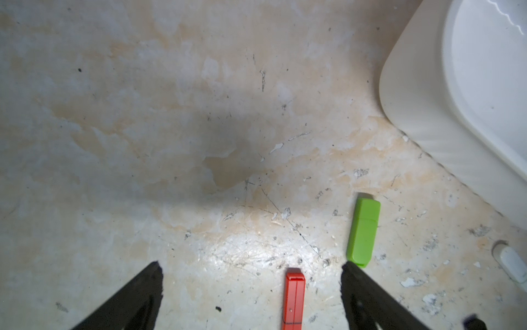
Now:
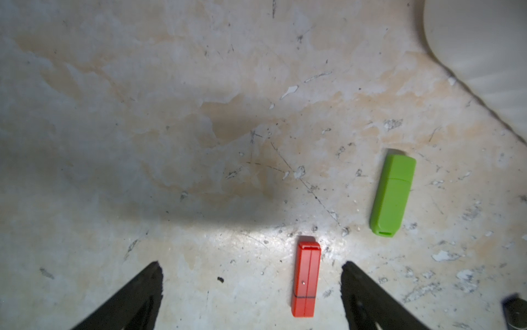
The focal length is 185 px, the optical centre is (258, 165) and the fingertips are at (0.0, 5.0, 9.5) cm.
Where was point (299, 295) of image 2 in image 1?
[287, 322]
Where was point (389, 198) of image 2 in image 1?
[360, 234]
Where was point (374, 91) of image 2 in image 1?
[345, 146]
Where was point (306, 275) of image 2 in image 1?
[293, 303]
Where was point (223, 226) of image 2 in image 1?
[221, 260]
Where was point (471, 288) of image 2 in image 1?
[436, 310]
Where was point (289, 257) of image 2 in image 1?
[278, 287]
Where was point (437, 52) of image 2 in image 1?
[392, 119]
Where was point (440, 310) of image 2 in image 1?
out of view
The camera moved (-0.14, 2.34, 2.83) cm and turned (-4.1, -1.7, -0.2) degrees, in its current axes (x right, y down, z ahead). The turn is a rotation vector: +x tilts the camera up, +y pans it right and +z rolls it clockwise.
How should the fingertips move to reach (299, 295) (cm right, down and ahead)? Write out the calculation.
In image 1: (287, 322)
Lens distortion: small
With the camera's turn undone = (287, 322) rotated by (4.1, 1.7, 0.2) degrees = (290, 301)
Shift in x = 290 - 299 = -9 px, too small to triangulate
Depth by eye ≈ 14.2 cm
Right of the camera ≈ 3.1 cm
Down from the camera ≈ 9.4 cm
From the fingertips = (right, down, depth) - fingertips = (3.1, 9.4, 14.2) - (0.0, 5.0, 9.5) = (3.1, 4.4, 4.7) cm
Between the fingers? no
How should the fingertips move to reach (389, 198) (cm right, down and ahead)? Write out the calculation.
In image 1: (360, 234)
Lens distortion: small
With the camera's turn undone = (360, 234) rotated by (4.1, 1.7, 0.2) degrees = (365, 221)
Shift in x = 365 - 389 = -24 px
Pixels from centre = 365 - 258 = 107 px
Depth = (focal length × move right - pixels from centre × move ahead) / shift = (185 × (-0.14) - 107 × 2.83) / (-24) = (-25.9 - 302.81) / (-24) = -328.71 / (-24) = 13.7 cm
Right of the camera = (x - centre x) × depth / focal length = (389 - 258) × 13.7 / 185 = 9.7 cm
Down from the camera = (y - centre y) × depth / focal length = (198 - 165) × 13.7 / 185 = 2.4 cm
From the fingertips = (right, down, depth) - fingertips = (9.7, 2.4, 13.7) - (0.0, 5.0, 9.5) = (9.7, -2.6, 4.2) cm
Between the fingers? no
